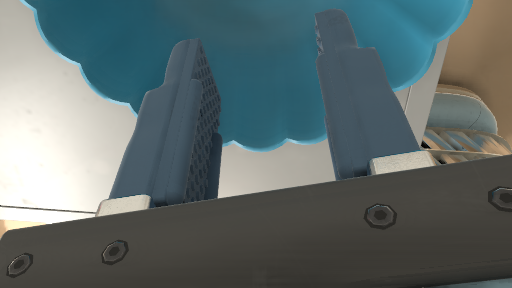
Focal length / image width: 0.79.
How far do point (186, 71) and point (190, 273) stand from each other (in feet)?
0.262

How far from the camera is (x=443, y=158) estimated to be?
2.829ft

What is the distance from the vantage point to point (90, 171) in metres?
0.345

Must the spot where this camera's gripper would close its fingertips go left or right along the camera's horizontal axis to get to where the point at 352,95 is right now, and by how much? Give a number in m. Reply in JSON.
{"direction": "right", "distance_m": 0.021}

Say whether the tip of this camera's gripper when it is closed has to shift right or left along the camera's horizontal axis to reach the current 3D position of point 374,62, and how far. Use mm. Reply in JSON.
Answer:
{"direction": "right", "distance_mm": 28}

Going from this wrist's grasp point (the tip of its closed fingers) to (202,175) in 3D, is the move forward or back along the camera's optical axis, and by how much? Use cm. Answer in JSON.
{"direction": "back", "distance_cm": 3.3}

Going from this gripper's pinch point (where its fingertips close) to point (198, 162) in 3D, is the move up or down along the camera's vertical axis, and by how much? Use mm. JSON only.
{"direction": "down", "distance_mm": 37}

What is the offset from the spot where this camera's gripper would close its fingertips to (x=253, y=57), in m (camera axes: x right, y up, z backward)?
(-0.005, 0.026, -0.117)

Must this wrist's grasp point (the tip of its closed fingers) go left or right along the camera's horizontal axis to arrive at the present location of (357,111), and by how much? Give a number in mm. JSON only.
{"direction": "right", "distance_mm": 20}

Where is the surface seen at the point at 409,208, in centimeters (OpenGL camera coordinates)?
(2.3, -1.0, -6.1)

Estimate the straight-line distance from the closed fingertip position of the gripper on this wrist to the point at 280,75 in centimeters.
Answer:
10.9

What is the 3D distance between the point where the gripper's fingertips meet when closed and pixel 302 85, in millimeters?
105

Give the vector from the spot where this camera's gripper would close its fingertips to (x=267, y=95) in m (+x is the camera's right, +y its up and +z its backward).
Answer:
(0.004, -0.001, -0.105)

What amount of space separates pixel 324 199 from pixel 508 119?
129.0 cm

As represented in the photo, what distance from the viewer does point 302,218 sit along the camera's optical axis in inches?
2.52

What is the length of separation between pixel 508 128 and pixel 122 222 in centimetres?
132.0

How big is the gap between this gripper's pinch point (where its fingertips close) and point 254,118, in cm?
9.9

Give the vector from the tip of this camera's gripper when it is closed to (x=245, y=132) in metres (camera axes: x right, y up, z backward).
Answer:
(-0.009, -0.025, -0.091)

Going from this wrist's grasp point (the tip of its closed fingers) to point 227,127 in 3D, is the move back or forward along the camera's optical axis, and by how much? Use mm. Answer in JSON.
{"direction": "forward", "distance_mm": 93}

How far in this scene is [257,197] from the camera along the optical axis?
0.069m
